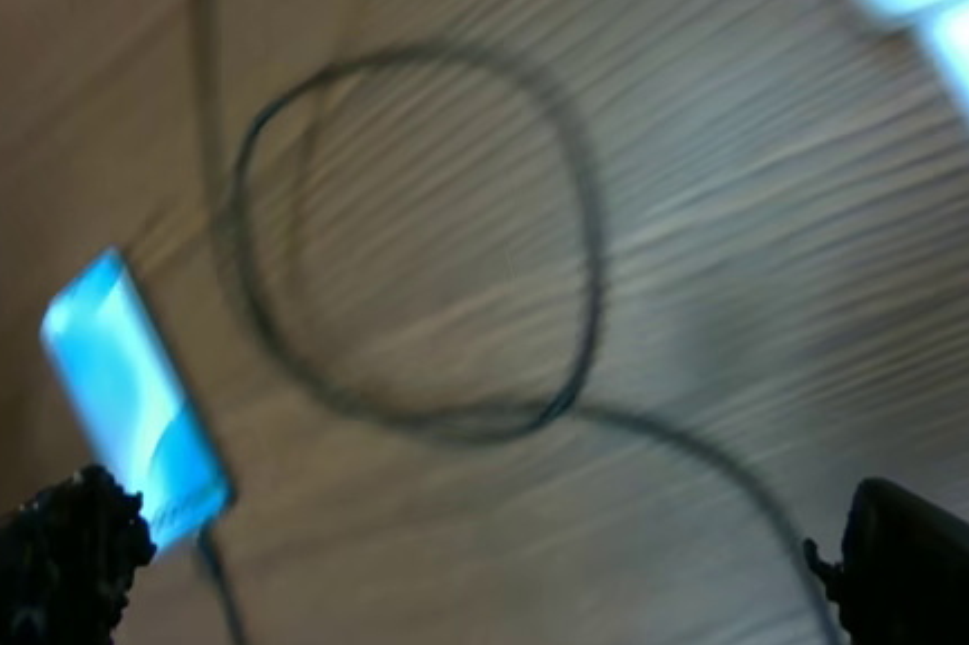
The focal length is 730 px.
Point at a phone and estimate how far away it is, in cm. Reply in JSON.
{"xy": [97, 330], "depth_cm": 41.2}
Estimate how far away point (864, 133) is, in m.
0.269
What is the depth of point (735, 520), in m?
0.292
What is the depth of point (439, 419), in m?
0.341
